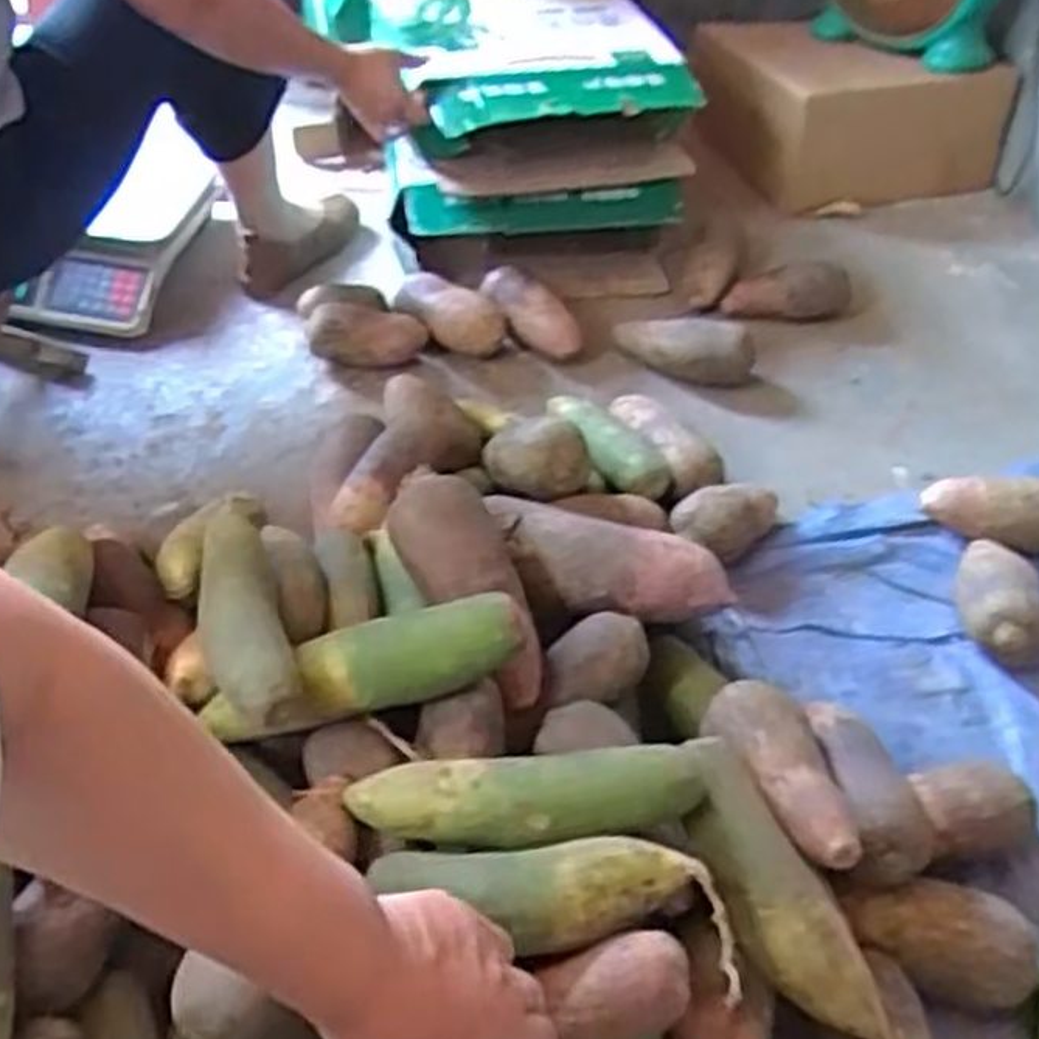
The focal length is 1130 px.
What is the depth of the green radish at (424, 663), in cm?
78.3
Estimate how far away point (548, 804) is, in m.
0.702
